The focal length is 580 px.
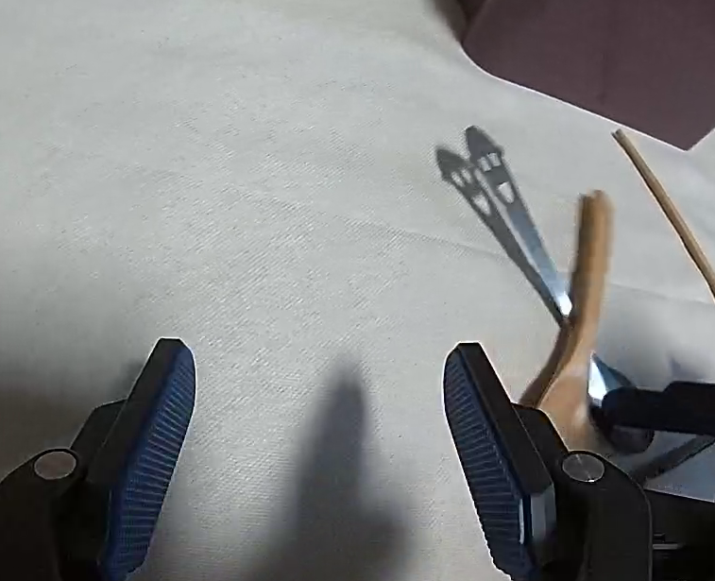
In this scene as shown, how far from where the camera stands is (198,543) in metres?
0.131

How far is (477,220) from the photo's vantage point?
21.4 cm

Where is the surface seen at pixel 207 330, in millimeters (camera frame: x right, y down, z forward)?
(-41, 11, 156)

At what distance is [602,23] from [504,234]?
11.6 cm

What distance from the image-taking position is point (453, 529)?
0.520 ft

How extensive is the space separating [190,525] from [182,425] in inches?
1.50

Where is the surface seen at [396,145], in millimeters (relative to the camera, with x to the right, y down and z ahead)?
(15, -54, 214)

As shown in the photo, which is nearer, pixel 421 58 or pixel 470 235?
pixel 470 235

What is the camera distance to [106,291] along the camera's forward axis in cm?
14.8

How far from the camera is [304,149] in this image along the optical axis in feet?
0.645

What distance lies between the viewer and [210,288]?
16.2 cm

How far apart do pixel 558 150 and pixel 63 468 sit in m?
0.244

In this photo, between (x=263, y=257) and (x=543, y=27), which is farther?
(x=543, y=27)

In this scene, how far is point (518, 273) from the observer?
0.211m

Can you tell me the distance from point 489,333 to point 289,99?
0.359 feet

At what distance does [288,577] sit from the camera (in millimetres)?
136

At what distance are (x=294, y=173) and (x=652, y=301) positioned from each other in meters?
0.166

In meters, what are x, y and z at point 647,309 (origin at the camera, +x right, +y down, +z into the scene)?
(0.126, 0.012, 0.232)

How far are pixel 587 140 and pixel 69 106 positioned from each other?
23.7 cm

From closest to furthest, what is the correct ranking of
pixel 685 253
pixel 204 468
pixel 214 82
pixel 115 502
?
pixel 115 502
pixel 204 468
pixel 214 82
pixel 685 253

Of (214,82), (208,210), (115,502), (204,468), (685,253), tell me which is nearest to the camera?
(115,502)

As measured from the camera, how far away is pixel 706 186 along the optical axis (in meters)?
0.306

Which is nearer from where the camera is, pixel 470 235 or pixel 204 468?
pixel 204 468
